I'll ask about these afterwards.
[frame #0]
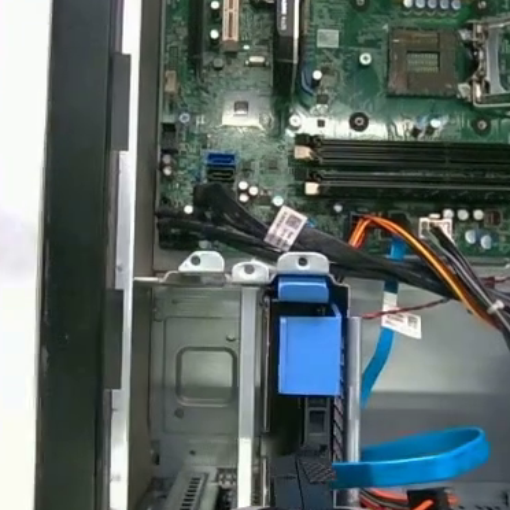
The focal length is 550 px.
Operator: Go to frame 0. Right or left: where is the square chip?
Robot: Right.
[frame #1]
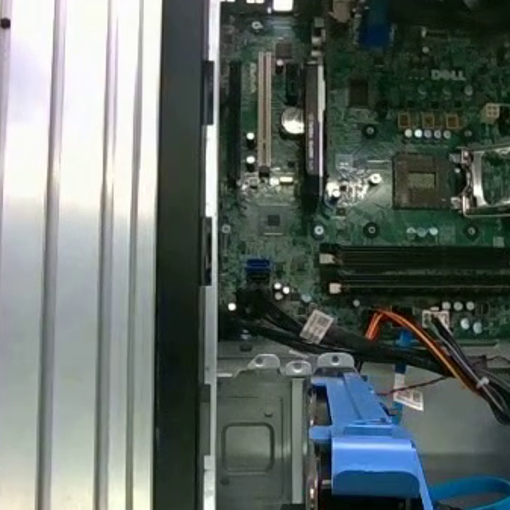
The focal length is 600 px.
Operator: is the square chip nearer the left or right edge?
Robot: Right.
